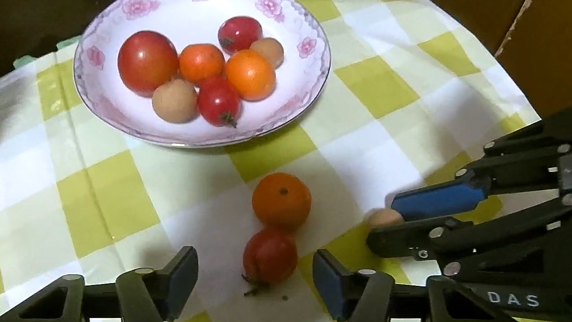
To move the white floral bowl near column 187, row 9 away from the middle of the image, do I slide it right or left?
[A] left
[B] right
Answer: A
For someone standing behind the camera and looking the same way, is the white floral bowl near column 187, row 9 to their right or left?
[A] left
[B] right
Answer: A
